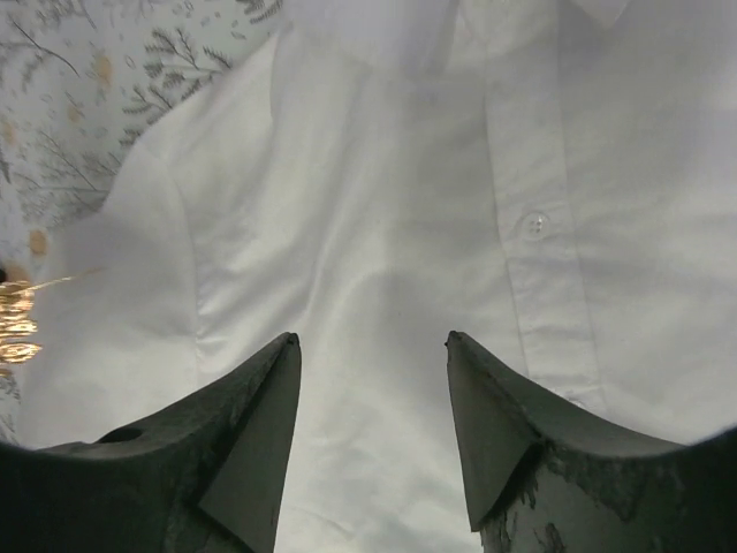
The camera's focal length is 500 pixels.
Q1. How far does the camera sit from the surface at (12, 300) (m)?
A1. The camera is 0.150 meters from the surface at (12, 300).

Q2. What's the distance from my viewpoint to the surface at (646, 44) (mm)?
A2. About 168 millimeters.

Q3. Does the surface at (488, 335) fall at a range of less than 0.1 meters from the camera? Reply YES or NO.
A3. NO

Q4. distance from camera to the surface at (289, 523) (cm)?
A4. Approximately 29.7 centimeters.

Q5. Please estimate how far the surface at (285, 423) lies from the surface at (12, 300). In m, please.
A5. Just about 0.095 meters.

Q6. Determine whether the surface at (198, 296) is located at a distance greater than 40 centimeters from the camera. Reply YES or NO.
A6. NO

